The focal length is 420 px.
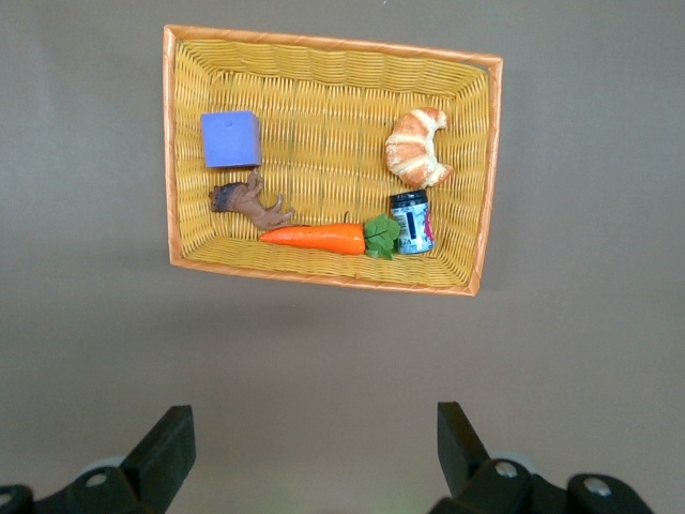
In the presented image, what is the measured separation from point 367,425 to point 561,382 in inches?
11.52

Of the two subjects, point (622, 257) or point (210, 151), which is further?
point (622, 257)

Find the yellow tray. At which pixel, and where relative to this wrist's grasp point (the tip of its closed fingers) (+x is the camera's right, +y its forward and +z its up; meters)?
(488,162), offset (0.185, 0.336, 0.176)

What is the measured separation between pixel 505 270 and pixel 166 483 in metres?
0.532

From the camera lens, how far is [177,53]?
0.476 meters

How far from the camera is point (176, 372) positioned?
61.5 cm

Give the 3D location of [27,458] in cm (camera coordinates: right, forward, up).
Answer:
(-50.0, 64.6, -31.5)

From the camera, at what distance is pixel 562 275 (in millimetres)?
575

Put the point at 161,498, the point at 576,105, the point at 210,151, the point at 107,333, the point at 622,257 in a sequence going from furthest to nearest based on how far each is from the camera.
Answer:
the point at 107,333
the point at 622,257
the point at 576,105
the point at 210,151
the point at 161,498

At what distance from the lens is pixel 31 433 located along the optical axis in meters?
0.639

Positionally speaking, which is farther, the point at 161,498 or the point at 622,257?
the point at 622,257

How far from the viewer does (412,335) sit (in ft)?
1.955

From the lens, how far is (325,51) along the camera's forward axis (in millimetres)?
477

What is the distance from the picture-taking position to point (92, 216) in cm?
57.7

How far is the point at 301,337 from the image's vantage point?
600mm

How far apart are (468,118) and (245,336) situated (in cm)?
42.6

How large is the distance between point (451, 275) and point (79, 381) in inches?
22.51

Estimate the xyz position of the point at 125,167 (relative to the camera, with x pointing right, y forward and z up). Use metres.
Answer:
(-0.301, 0.564, 0.125)
